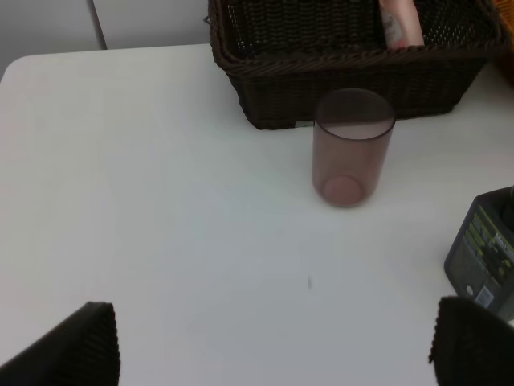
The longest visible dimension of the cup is 11cm.
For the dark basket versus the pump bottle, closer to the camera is the pump bottle.
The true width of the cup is 6cm.
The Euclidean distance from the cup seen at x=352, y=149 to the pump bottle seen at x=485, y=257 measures 13cm.
